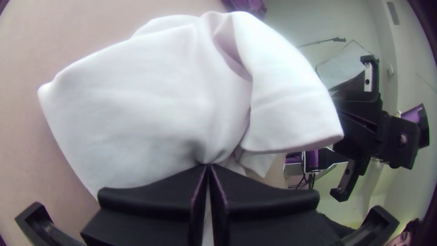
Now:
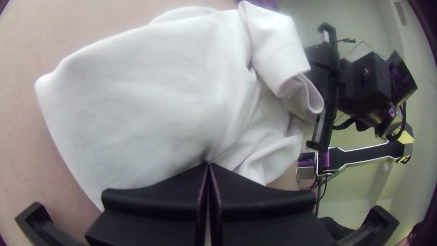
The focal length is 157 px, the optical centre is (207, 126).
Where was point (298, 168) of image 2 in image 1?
[286, 164]
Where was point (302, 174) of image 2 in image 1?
[289, 171]
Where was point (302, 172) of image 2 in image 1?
[289, 168]
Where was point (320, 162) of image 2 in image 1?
[308, 160]
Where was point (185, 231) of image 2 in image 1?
on the gripper
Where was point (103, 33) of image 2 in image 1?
[93, 42]
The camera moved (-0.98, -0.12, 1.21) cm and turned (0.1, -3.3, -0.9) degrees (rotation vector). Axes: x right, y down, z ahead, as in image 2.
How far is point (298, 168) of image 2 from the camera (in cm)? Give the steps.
Match in image 1: (286, 164)
Lens distortion: too large to triangulate
Estimated depth ≈ 39.2 cm
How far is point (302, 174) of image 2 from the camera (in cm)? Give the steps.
Match in image 1: (289, 171)
Lens distortion: too large to triangulate
Estimated depth ≈ 39.2 cm
